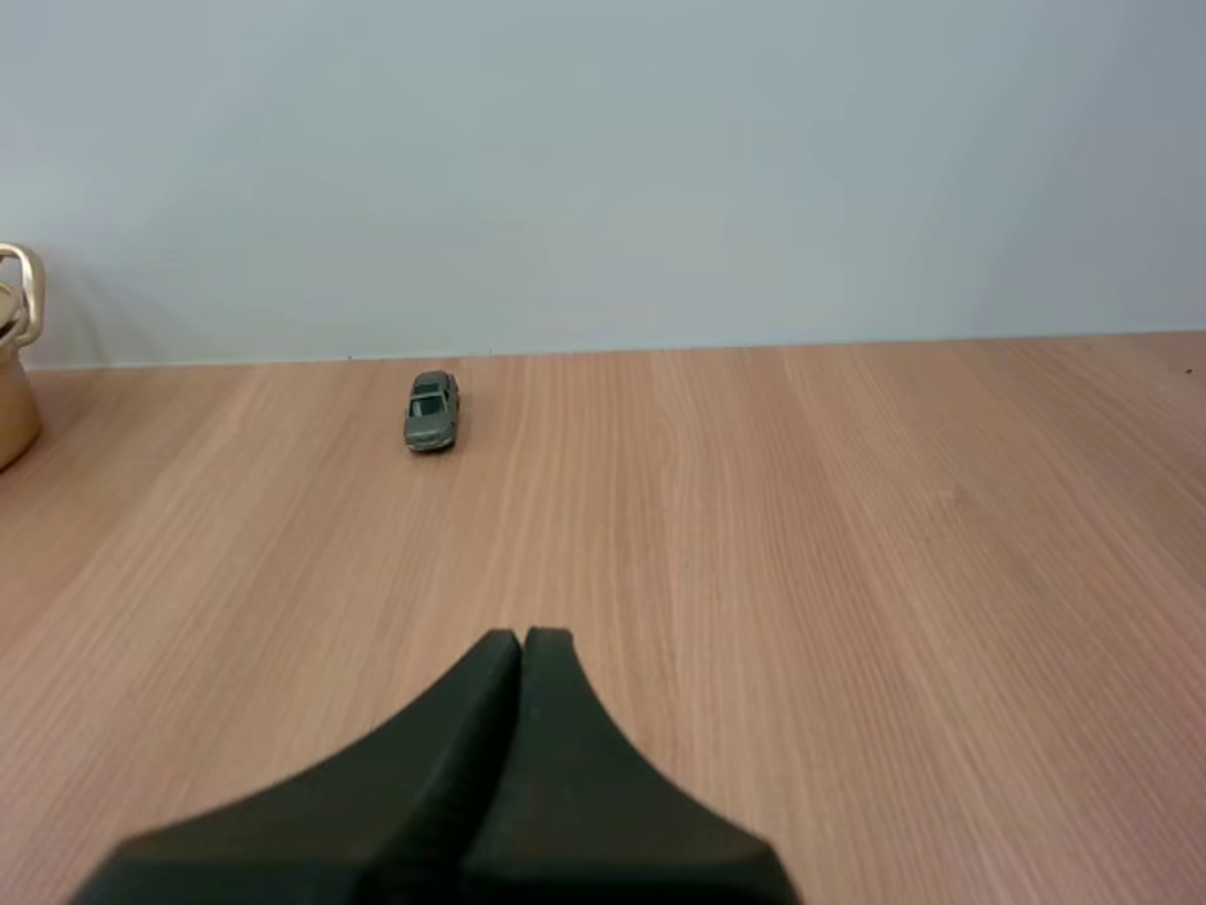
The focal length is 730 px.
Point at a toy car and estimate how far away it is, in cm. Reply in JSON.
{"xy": [432, 410], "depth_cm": 40.3}
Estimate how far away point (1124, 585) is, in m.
0.294
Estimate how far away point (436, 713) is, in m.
0.082
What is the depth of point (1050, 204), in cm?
42.9
